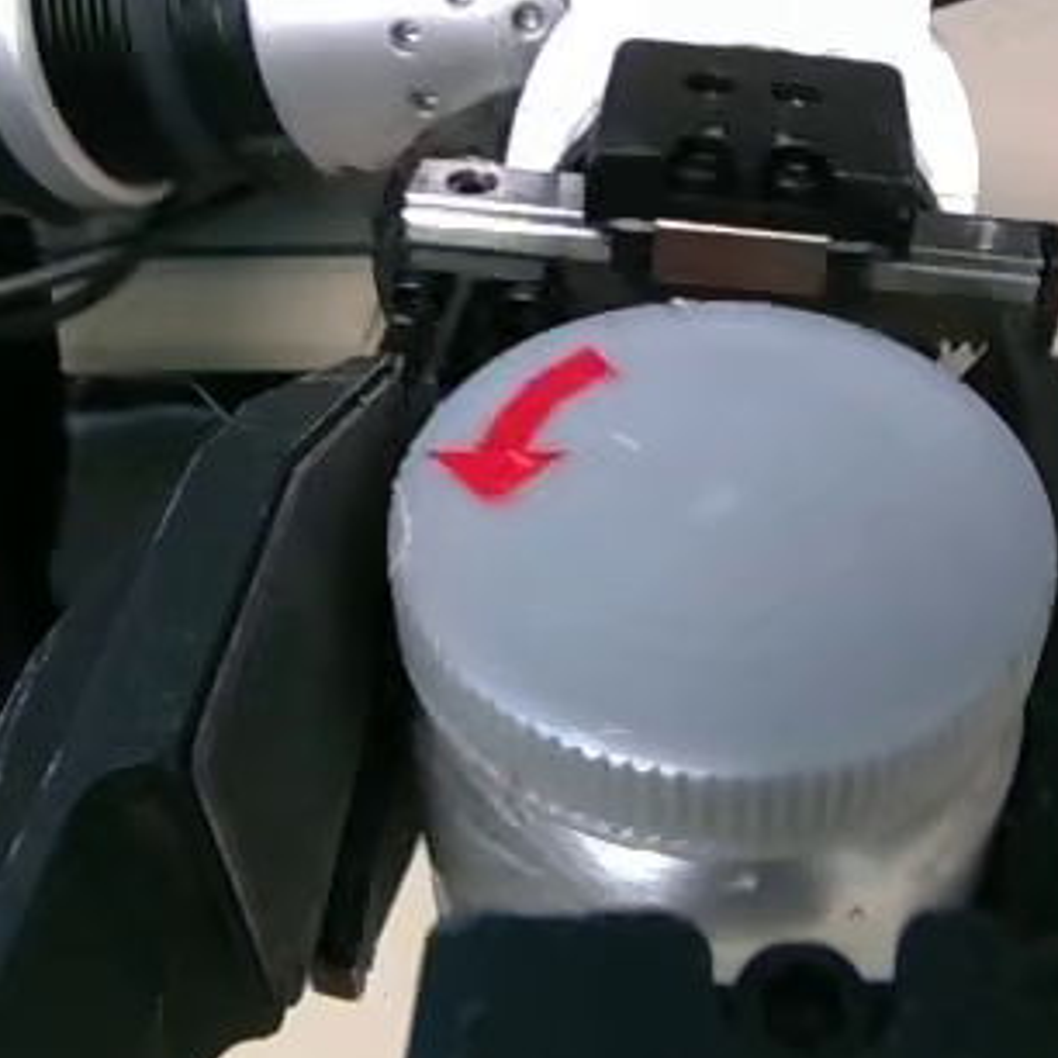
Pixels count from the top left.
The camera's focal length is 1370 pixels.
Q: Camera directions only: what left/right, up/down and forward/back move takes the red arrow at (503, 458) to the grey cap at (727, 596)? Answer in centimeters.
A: Right by 1.7cm, down by 0.9cm, back by 1.0cm
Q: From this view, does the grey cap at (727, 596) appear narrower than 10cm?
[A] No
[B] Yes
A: [B] Yes
